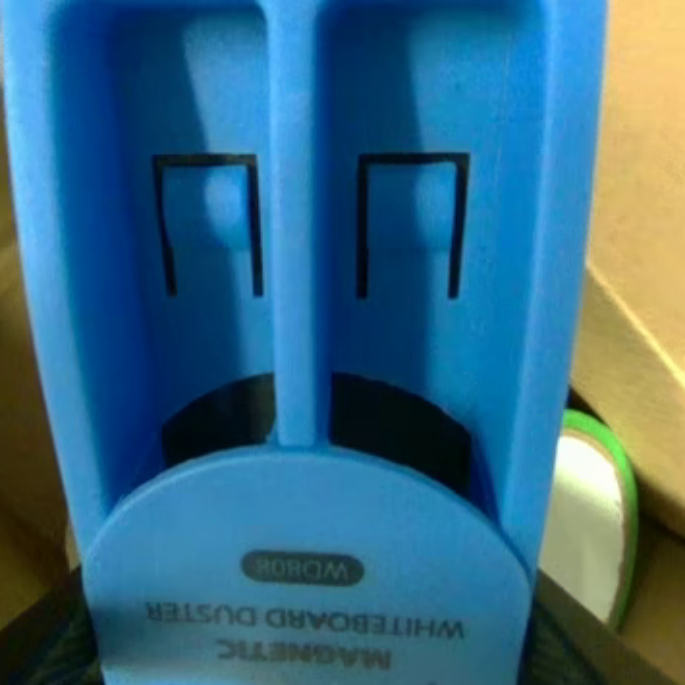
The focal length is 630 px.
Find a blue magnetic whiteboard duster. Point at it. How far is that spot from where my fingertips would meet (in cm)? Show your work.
Where the fingertips would meet: pixel (309, 575), depth ≈ 9.5 cm
Blue magnetic whiteboard duster: pixel (305, 163), depth ≈ 5.7 cm
Forward = object depth − fingertip depth = 5.7 − 9.5 = -3.8 cm
Right of the fingertips ≈ 0.0 cm
Down from the fingertips ≈ -5.2 cm
Straight-line distance = √(forward² + right² + down²) = √((-3.8)² + 0.0² + (-5.2)²) = 6.4 cm
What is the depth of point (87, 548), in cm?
6.9
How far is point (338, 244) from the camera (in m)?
0.067
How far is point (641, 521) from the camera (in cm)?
17.5
